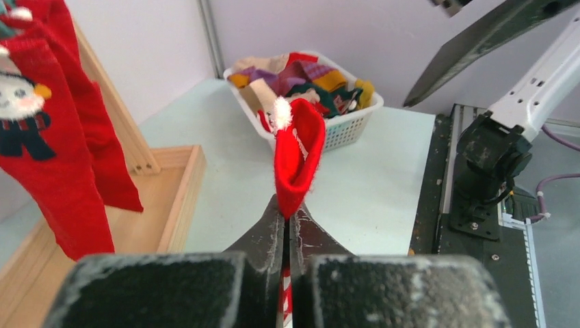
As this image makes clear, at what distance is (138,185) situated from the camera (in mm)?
593

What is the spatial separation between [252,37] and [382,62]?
15.33 inches

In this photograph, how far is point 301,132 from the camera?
0.440 feet

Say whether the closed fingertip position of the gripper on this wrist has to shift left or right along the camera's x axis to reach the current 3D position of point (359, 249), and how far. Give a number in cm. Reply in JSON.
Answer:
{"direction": "right", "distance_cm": 10.8}

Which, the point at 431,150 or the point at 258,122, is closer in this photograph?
the point at 258,122

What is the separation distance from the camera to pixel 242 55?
3.067ft

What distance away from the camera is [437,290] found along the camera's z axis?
3.2cm

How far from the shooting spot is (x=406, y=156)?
615 millimetres

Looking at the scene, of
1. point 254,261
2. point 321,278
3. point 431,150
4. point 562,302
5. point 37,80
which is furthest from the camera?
point 431,150

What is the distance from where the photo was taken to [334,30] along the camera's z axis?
0.761 meters

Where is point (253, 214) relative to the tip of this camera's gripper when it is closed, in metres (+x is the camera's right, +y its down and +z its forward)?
(-0.067, 0.070, 0.378)

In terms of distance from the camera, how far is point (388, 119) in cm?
71.9

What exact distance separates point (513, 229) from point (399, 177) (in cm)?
19.5

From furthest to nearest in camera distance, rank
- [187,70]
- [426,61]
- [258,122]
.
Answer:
[187,70] > [426,61] > [258,122]

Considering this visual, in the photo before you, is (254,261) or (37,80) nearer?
(254,261)

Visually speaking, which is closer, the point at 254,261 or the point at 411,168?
the point at 254,261

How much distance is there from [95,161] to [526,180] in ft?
2.261

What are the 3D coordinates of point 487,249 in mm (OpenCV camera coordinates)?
(295, 127, 440)

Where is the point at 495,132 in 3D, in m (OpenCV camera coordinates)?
(0.298, -0.048, 0.426)

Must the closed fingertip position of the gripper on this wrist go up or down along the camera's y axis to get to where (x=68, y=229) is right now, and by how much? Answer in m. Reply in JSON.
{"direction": "down", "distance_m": 0.046}

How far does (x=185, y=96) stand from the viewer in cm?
88.0

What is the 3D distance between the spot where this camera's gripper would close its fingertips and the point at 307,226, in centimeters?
5.1

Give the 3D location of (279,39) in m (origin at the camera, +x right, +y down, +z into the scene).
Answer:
(-0.035, -0.361, 0.843)

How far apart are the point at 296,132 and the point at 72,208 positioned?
0.871 feet

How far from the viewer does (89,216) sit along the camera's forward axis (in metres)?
0.291

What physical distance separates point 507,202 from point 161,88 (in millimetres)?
848

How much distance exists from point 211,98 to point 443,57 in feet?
2.508
